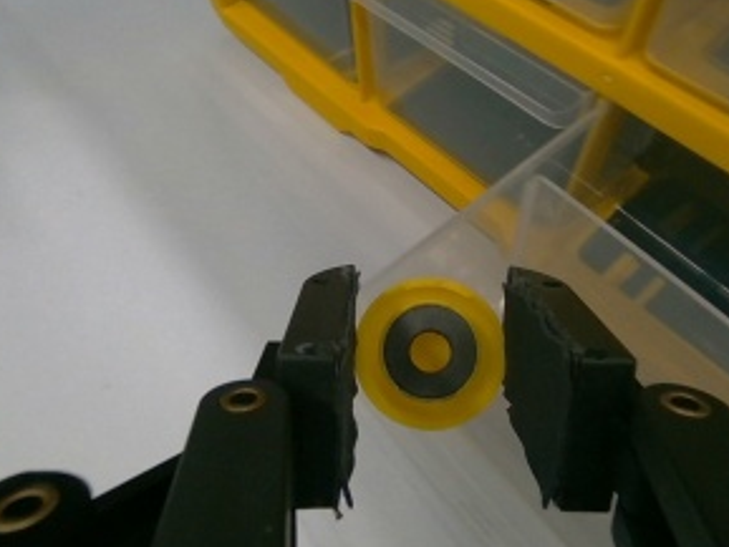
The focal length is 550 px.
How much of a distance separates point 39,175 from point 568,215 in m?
0.287

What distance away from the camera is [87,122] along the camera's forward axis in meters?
0.327

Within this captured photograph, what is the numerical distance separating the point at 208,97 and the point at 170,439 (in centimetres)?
20.3

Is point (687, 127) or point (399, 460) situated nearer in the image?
point (687, 127)

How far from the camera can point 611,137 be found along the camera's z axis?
181 millimetres

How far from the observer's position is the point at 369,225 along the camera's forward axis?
0.274m

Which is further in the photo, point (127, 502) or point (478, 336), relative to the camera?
point (478, 336)

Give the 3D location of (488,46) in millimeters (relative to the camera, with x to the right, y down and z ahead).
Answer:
(42, -77, 183)

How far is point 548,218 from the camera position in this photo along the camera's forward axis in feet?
0.547

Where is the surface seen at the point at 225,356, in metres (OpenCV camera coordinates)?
(-0.061, 0.037, 0.244)

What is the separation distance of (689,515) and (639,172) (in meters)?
0.230

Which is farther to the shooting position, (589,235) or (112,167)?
(112,167)

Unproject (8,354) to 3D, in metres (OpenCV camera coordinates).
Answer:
(-0.163, 0.037, 0.254)

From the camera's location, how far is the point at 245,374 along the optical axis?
0.239 m

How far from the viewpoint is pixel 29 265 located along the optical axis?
0.911ft

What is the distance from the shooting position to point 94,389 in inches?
9.52

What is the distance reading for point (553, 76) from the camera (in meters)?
0.170

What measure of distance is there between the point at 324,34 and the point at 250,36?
0.206 ft

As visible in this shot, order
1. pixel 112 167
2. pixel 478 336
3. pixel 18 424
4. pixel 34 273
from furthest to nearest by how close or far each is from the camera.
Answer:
pixel 112 167
pixel 34 273
pixel 18 424
pixel 478 336

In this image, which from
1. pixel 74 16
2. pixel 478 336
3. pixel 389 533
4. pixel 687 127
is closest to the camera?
pixel 478 336

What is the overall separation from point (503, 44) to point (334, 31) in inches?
4.72

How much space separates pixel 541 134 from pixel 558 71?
3.3cm

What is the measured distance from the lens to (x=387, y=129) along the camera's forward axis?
27.4 cm
